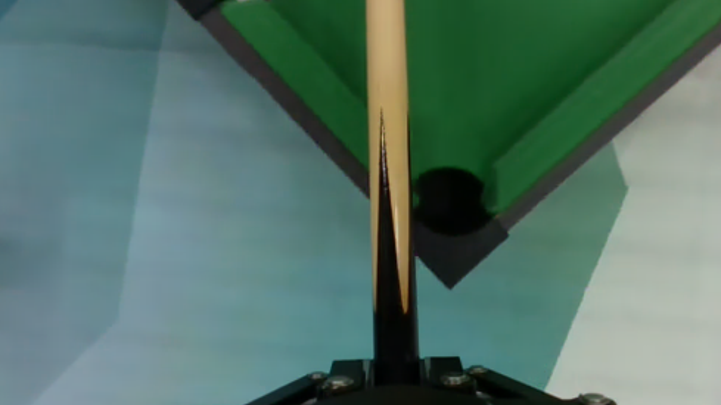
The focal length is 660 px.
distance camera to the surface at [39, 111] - 38 cm
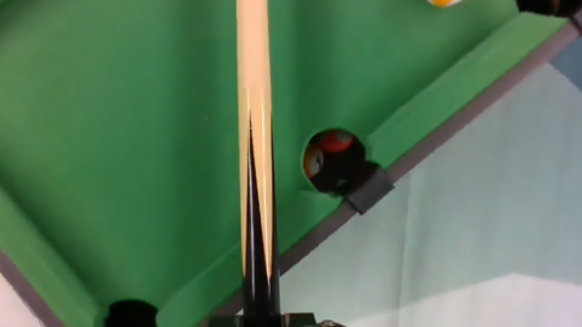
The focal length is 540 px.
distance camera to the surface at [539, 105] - 36 cm
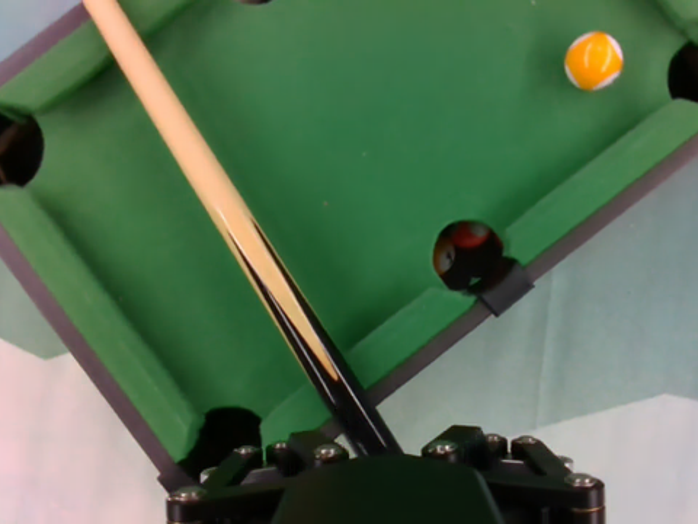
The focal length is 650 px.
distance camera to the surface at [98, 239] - 33 cm
